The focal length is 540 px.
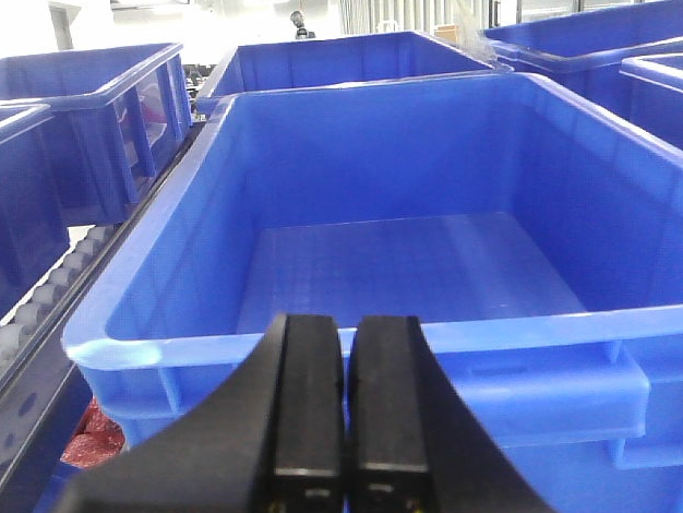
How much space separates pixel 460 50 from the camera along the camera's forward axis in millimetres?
728

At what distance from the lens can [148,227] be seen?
11.11 inches

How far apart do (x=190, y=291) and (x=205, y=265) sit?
0.146 ft

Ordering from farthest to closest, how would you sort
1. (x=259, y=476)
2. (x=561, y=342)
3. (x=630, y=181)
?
(x=630, y=181), (x=561, y=342), (x=259, y=476)

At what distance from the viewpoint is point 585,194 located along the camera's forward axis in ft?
1.407

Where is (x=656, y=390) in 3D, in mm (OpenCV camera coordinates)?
(115, 49, 204)

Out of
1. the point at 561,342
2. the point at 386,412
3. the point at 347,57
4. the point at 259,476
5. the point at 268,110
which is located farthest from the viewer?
the point at 347,57

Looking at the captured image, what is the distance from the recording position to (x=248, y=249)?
546mm

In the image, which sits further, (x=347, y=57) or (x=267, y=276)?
(x=347, y=57)

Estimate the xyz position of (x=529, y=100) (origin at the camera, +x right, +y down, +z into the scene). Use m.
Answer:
(0.185, -0.153, 0.530)

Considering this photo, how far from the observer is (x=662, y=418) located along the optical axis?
0.691ft

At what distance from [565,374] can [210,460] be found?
6.08 inches

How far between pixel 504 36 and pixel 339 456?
1.007 metres

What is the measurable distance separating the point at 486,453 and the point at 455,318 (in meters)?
0.386

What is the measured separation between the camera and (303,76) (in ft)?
3.272

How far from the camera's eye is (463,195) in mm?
613

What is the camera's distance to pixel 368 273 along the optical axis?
52.9 centimetres

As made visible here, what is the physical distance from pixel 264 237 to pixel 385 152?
0.166 metres

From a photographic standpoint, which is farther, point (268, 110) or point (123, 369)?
point (268, 110)

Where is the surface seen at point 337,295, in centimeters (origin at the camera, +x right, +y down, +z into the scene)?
(-0.4, 3.6, 49.7)

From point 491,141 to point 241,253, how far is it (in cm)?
29.2

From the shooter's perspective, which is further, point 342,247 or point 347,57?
point 347,57

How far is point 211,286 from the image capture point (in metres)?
0.381
